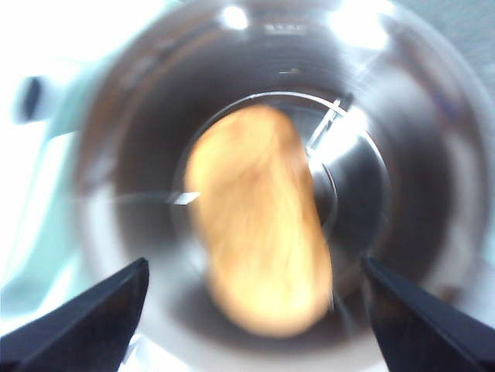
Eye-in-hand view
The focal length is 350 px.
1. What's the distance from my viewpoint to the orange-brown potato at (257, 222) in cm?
13.6 cm
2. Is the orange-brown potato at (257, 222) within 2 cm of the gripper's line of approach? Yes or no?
yes
